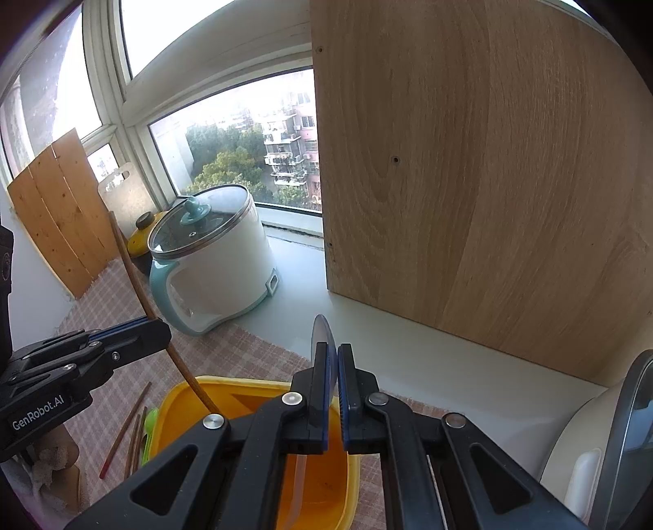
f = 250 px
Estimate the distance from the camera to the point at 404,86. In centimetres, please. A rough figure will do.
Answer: 17
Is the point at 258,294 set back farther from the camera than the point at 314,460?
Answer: yes
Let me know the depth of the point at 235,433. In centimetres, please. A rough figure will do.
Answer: 7
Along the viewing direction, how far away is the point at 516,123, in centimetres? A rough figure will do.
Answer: 13
